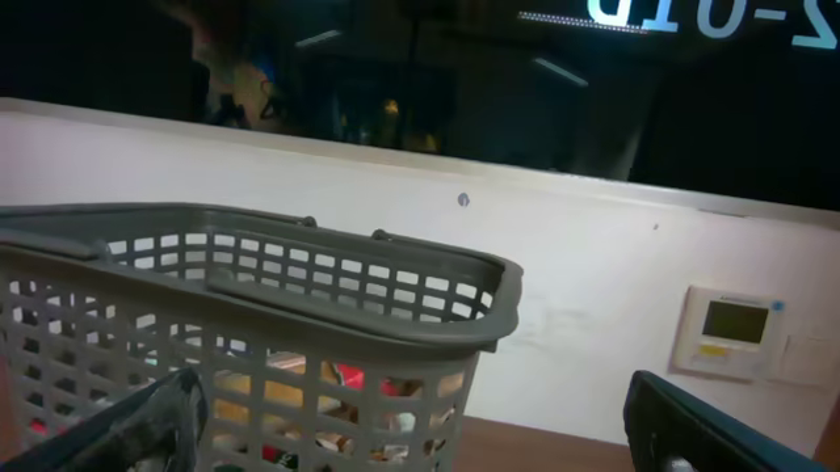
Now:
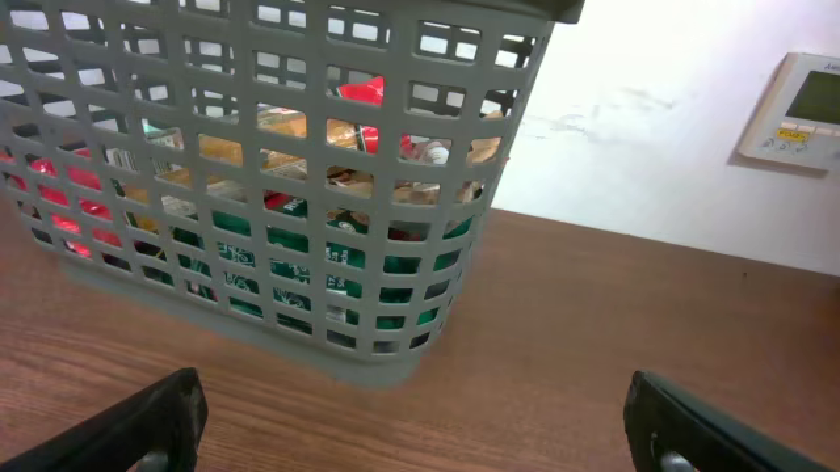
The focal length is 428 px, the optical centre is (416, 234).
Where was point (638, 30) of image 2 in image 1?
[570, 267]
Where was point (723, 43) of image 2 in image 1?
[639, 278]
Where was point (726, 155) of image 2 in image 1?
[664, 366]
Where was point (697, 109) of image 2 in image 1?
[630, 327]
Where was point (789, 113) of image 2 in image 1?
[704, 332]
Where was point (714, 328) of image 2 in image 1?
out of view
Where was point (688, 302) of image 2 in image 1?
out of view
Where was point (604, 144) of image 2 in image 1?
[557, 357]
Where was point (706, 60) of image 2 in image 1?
[628, 290]
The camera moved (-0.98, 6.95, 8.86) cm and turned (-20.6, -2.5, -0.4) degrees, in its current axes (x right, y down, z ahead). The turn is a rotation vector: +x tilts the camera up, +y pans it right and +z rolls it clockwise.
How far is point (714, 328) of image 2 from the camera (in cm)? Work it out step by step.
Same point in image 1: out of view, so can't triangulate
Estimated depth ≈ 43.6 cm
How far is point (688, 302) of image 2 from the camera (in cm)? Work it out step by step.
Same point in image 1: out of view, so can't triangulate
Estimated depth ≈ 47.5 cm
